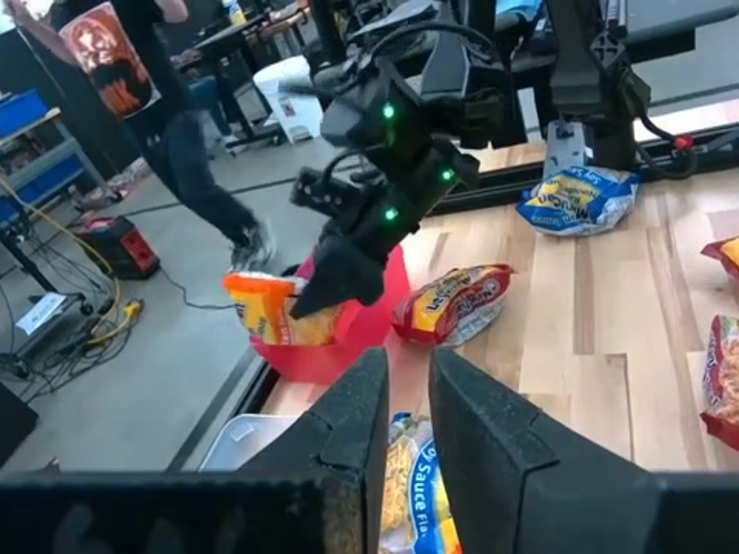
Ranking the yellow packet @ (x=405, y=477) and the spot at (x=148, y=400) by depth, the farther comes out as the spot at (x=148, y=400).
Looking through the camera, the spot at (x=441, y=359) is about 0.1 metres away.
The depth of the spot at (x=83, y=354) is 2.8 metres.
From the lens, the spot at (x=687, y=86) is about 2.5 metres away.
The range from the camera to the spot at (x=585, y=208) is 0.6 metres.
